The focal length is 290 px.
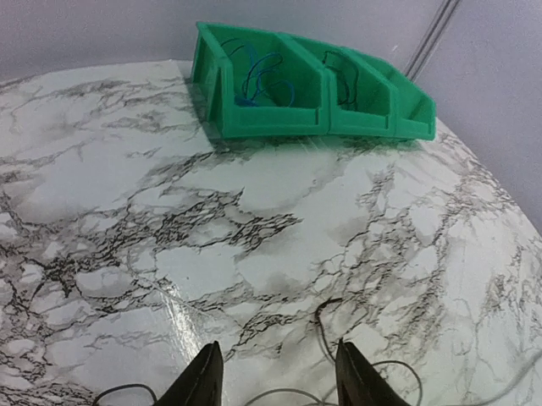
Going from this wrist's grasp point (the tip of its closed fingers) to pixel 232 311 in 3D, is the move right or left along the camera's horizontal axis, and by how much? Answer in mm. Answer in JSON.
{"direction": "left", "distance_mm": 30}

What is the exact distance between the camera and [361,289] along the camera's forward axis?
220 millimetres

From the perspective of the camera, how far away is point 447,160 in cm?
45.4

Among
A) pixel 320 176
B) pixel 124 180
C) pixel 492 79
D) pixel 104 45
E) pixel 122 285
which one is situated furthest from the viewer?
pixel 492 79

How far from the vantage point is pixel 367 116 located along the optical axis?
1.088 feet

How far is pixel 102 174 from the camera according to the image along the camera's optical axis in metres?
0.212

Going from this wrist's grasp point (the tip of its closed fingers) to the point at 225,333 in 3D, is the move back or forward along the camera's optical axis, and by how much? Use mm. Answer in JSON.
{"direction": "forward", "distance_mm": 74}

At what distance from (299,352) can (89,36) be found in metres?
0.468

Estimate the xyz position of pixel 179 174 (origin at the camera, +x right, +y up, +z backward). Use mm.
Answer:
(-85, 30, -239)

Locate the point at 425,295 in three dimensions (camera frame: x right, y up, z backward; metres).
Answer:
(0.140, -0.082, -0.236)

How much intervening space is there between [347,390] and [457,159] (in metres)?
0.548

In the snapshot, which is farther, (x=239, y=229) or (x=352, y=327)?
(x=239, y=229)

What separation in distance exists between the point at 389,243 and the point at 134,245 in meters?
0.227

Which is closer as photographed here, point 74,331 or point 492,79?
point 74,331

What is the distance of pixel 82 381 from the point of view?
11.7 centimetres

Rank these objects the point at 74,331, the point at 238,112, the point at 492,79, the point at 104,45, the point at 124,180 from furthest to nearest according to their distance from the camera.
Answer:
the point at 492,79 → the point at 104,45 → the point at 238,112 → the point at 124,180 → the point at 74,331

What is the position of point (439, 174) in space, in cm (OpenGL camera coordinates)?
(25.8, 5.4, -40.2)

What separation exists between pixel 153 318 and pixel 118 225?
0.248 ft

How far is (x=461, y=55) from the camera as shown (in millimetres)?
555

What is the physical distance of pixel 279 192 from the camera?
0.262 metres

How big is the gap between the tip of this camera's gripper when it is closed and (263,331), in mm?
87

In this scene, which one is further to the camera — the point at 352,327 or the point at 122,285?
the point at 352,327

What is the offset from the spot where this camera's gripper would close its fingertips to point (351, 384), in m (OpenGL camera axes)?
(0.021, 0.002, 0.023)

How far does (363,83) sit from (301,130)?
0.170 meters

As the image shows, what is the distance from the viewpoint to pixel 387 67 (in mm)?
462

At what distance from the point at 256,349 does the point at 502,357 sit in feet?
0.882

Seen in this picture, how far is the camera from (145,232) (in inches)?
7.63
